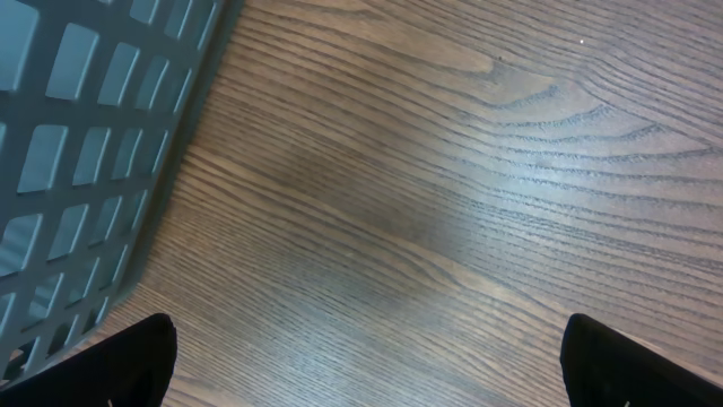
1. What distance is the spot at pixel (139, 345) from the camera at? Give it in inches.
About 3.1 inches
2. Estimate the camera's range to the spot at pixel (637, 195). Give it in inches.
About 8.6 inches
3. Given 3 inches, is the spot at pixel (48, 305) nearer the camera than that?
No
